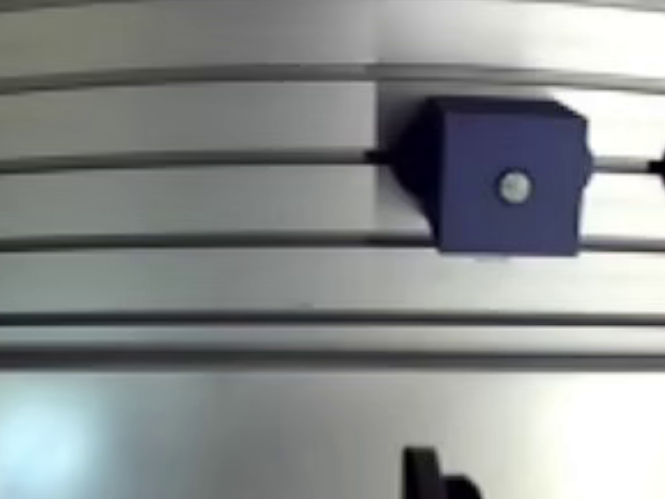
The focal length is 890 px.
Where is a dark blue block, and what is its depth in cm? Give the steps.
Pixel: (492, 162)
Edges: (489, 253), (493, 101)
Apparent size = √((493 − 489)² + (253 − 101)²) = 152 px
Real size ≈ 7.9 cm
Depth = focal length × real size ÷ apparent size = 890 × 7.9 ÷ 152 = 46.3 cm
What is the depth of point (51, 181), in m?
0.505
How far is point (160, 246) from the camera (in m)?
0.526
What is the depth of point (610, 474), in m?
0.579
